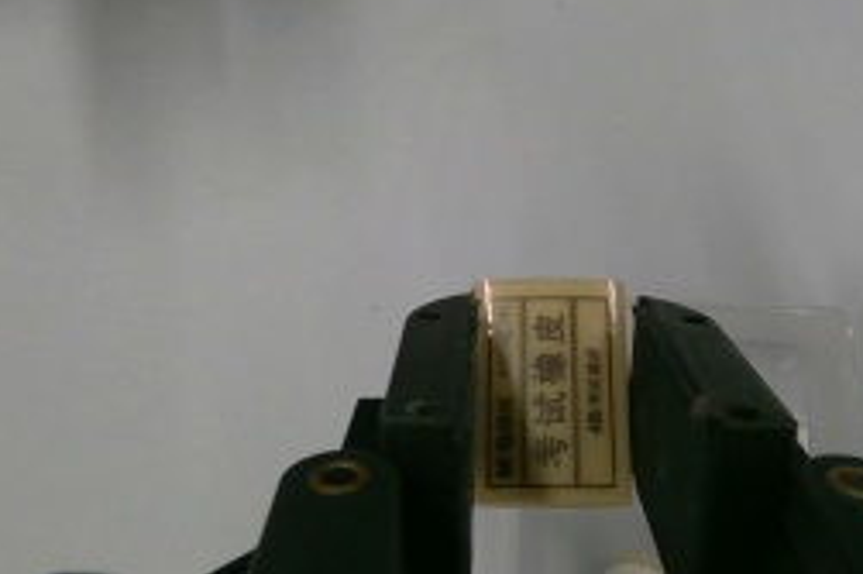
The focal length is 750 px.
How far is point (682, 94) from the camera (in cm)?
20.6
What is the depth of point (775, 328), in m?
0.18
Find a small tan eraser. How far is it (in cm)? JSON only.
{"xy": [555, 462], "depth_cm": 8.5}
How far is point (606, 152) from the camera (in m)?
0.20
